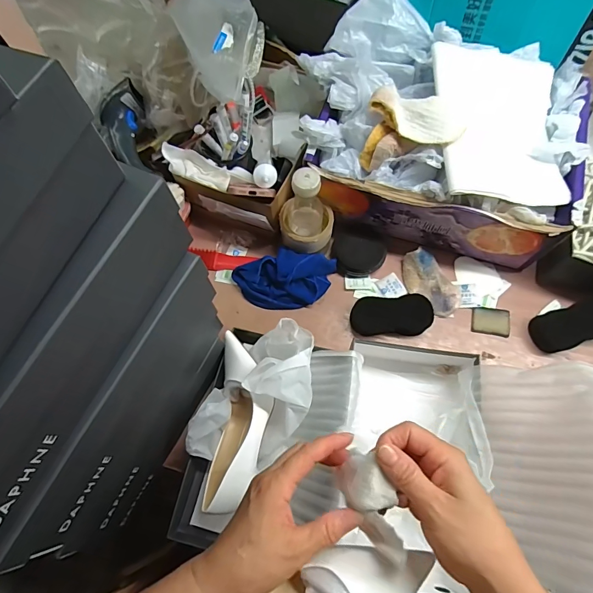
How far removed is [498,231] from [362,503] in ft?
1.503

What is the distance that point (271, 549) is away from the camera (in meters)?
0.280

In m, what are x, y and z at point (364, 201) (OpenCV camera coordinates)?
(0.109, -0.154, 0.621)

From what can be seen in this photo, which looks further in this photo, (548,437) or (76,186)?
(548,437)

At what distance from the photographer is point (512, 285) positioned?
661mm

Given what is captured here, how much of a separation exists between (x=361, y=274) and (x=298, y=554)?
471 millimetres

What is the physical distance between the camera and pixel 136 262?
31.3 cm

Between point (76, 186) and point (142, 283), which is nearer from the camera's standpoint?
point (76, 186)

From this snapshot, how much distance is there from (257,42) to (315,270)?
44.5 centimetres

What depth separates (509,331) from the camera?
633 mm

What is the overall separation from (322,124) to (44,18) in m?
0.467

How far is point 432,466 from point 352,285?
1.328 feet

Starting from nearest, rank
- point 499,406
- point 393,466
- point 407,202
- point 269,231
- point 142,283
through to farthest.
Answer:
point 393,466
point 142,283
point 499,406
point 407,202
point 269,231

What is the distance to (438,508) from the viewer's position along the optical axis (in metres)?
0.270

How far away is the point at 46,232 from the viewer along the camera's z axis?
247 mm

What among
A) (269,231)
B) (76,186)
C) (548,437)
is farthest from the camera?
(269,231)

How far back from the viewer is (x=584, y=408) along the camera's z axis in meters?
0.420

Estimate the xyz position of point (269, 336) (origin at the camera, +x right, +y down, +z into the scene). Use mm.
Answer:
(-41, 62, 595)

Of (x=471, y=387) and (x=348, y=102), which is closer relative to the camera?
(x=471, y=387)

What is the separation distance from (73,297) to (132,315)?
0.075 meters

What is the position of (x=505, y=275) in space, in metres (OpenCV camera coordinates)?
(0.367, -0.037, 0.674)

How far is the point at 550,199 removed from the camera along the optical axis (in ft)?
1.832

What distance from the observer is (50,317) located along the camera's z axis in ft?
0.853
